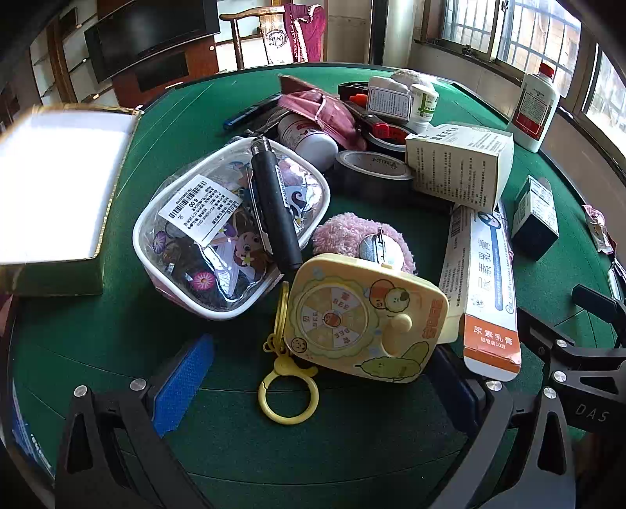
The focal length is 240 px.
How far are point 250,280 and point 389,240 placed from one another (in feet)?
0.208

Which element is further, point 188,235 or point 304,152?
point 304,152

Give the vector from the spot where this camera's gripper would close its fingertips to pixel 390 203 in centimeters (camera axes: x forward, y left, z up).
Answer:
(2.4, -5.2, 7.7)

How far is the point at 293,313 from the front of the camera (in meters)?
0.092

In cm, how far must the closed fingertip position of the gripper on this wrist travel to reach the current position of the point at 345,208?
8.1

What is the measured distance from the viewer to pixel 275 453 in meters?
0.083

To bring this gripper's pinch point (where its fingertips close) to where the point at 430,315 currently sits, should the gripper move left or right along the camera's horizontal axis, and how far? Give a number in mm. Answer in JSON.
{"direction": "right", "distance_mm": 44}

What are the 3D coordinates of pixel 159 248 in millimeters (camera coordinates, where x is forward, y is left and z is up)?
(87, 66, 7)

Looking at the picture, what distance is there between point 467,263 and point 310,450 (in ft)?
0.380

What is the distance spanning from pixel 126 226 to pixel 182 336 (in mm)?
123

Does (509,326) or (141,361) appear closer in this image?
(509,326)

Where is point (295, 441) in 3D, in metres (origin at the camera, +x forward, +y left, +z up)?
(0.087, 0.008, -0.079)

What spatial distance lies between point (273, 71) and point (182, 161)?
0.404 metres

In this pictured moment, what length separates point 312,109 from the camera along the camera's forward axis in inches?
5.89

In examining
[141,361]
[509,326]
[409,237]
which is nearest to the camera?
[509,326]

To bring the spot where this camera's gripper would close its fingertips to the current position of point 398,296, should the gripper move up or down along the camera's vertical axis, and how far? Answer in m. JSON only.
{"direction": "up", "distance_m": 0.023}

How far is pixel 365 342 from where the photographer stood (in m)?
0.088

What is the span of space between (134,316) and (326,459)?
135 millimetres

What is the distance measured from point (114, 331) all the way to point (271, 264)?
0.118 meters

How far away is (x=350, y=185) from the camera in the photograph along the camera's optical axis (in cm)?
15.4

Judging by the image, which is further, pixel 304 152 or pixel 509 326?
pixel 304 152

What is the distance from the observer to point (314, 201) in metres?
0.110

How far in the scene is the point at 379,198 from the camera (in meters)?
0.153

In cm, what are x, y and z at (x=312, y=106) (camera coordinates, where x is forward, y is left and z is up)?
(15.0, 0.1, 11.7)

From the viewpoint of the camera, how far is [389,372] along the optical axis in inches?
3.49

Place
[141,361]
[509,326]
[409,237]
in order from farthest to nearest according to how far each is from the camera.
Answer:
[409,237] > [141,361] > [509,326]

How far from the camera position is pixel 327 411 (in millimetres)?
94
